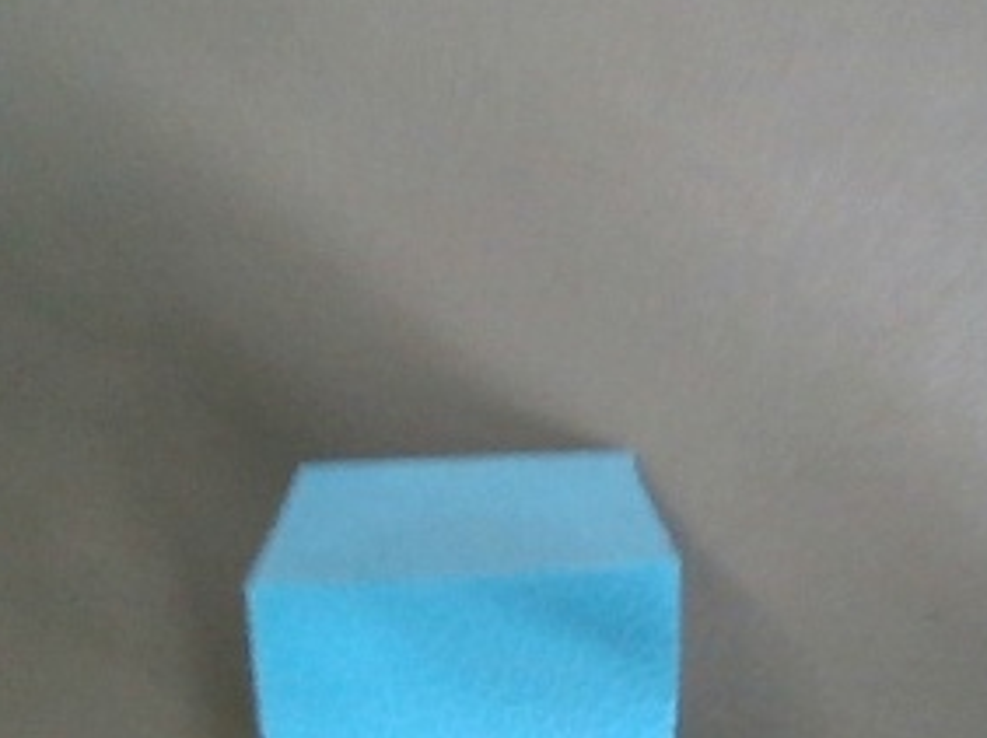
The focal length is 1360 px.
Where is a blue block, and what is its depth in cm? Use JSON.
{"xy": [460, 620], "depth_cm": 18.4}
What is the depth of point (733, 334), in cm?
24.6
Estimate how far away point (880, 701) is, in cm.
26.3
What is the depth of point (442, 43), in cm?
22.9
